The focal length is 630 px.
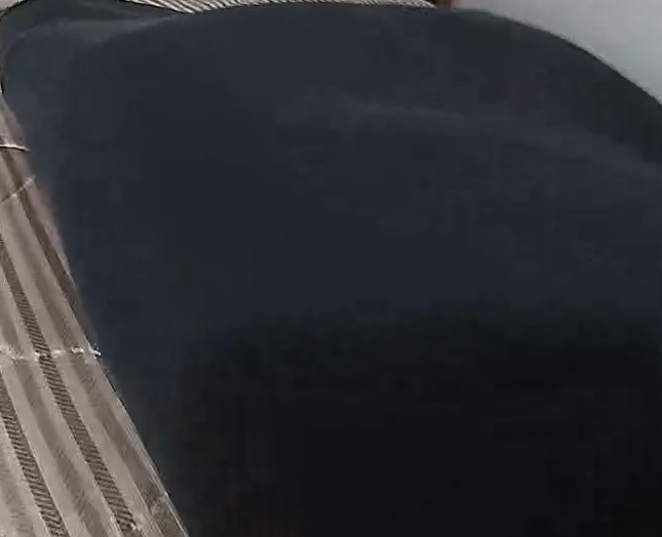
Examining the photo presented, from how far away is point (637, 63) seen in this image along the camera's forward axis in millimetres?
559

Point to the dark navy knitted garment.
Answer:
(414,349)

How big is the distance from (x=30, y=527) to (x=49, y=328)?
0.225 ft

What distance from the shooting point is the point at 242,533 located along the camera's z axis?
9.7 centimetres

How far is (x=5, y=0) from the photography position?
0.44m

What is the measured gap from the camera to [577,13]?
1.956ft

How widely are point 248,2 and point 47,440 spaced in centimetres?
43.4

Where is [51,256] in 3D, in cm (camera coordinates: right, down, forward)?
(-9.8, -0.9, 21.0)

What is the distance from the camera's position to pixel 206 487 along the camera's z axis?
10.2 centimetres

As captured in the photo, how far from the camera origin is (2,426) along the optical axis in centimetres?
15.2

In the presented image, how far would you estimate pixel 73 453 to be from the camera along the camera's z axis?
0.15m

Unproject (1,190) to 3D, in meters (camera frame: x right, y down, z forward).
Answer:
(-0.134, -0.040, 0.238)

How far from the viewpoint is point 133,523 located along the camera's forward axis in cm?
13.8
